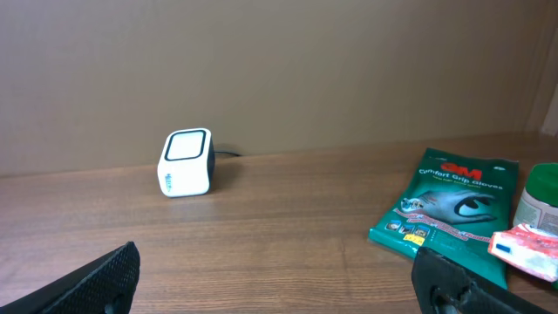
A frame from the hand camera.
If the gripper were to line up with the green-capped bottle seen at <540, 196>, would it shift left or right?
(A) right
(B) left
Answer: A
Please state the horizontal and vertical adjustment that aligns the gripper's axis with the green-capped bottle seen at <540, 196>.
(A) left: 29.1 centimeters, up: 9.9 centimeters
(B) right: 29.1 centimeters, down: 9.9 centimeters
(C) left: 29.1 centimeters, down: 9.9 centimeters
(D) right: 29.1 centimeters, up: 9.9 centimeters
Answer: B
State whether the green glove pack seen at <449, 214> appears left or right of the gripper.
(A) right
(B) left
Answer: A
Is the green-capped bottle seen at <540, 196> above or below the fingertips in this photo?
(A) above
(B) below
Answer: A
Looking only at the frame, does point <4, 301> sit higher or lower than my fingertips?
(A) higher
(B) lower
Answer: B
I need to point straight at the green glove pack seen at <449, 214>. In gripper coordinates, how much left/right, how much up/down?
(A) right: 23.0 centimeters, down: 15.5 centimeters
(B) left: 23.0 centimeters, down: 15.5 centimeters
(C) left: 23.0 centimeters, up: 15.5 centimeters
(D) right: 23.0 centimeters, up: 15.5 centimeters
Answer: A
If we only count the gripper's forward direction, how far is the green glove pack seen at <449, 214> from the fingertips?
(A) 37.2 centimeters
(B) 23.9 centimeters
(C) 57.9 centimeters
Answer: B
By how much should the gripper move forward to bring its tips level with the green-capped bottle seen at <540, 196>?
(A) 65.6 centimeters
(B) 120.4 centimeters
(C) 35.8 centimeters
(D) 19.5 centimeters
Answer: D
